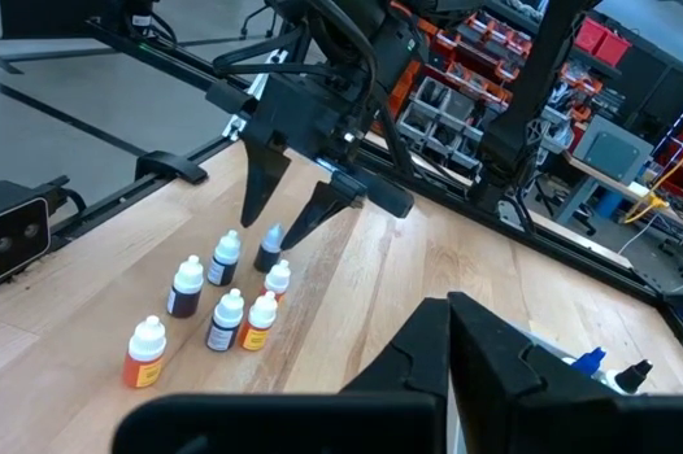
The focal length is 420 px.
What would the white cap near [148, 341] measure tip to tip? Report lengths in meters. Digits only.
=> 0.024
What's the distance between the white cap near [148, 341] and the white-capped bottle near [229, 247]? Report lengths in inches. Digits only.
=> 4.0
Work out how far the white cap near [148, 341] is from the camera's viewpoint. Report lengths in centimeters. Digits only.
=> 22.8
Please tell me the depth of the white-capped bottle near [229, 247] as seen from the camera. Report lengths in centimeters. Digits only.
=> 31.8
